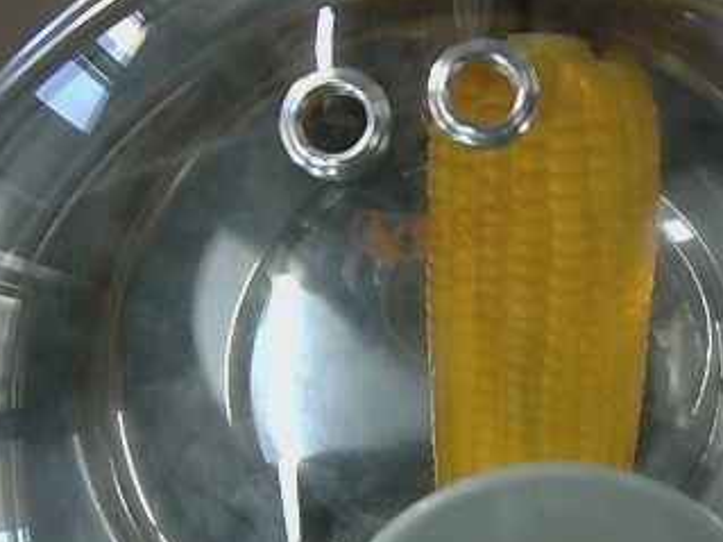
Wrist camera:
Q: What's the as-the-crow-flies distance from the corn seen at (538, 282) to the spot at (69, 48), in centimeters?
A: 9.7 cm
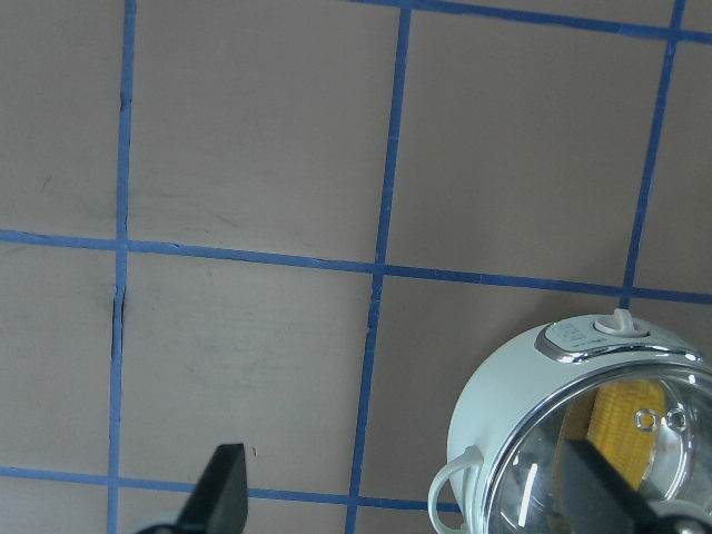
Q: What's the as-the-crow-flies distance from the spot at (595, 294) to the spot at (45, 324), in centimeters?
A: 52.7 cm
